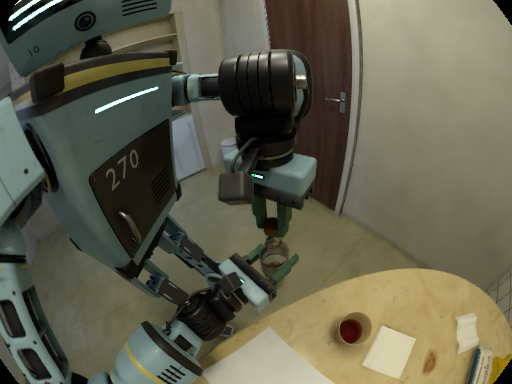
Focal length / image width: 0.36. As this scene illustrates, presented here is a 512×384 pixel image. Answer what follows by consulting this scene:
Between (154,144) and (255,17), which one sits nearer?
(154,144)

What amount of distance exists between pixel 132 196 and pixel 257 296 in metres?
0.310

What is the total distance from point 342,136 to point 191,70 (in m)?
1.819

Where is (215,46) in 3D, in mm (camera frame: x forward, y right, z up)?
(1747, -503, 1807)

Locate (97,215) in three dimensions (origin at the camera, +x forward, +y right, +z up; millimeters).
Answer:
(228, -268, -40)

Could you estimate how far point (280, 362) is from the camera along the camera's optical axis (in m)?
0.287

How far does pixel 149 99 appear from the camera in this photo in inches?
11.70

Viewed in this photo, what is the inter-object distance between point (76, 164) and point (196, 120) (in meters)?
2.187

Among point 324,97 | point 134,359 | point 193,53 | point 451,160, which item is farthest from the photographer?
point 193,53

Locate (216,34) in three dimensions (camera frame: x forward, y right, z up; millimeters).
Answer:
(1659, -491, 1957)

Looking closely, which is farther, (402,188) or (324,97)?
(324,97)

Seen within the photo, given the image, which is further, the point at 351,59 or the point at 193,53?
the point at 193,53

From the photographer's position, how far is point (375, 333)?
0.954 ft

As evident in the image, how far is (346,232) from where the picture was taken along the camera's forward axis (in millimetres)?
1440

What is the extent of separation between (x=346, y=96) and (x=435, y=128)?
634mm

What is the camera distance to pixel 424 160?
0.795 meters

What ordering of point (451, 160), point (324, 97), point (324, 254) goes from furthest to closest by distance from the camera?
point (324, 254) > point (324, 97) > point (451, 160)

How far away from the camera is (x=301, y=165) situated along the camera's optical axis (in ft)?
0.639

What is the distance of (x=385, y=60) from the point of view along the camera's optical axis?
2.314 ft

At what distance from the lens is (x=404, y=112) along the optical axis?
78.5cm

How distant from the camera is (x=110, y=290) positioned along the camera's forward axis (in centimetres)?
111.1

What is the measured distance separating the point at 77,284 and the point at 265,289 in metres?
2.207

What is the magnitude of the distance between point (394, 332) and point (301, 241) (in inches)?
46.16
